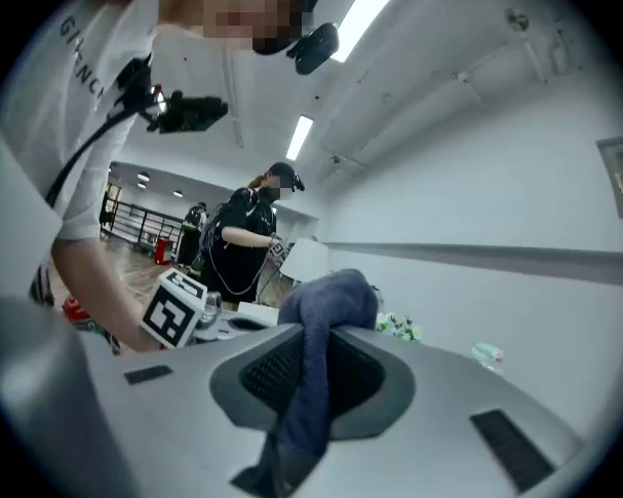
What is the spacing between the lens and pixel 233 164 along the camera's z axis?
3489 mm

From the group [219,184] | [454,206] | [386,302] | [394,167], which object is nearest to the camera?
[454,206]

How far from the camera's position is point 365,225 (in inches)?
98.33

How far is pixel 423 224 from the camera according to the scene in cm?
148.7

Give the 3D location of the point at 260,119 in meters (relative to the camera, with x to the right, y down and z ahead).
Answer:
(-1.037, -2.586, 2.485)

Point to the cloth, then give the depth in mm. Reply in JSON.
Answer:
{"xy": [317, 337], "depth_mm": 86}

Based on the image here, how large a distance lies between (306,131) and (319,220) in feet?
8.58

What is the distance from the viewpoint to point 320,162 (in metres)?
3.42

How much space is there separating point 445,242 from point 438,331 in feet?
2.77

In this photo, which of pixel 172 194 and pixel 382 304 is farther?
pixel 172 194

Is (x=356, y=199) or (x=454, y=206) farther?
(x=356, y=199)

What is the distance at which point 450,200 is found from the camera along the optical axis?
3.953ft

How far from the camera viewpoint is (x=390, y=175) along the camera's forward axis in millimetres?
2151

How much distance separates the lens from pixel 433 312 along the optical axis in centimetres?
123.1

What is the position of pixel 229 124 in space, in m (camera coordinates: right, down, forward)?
(-1.891, -2.835, 2.737)

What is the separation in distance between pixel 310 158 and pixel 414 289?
11.091ft

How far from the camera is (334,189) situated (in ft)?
13.67

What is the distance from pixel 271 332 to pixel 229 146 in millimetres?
4744
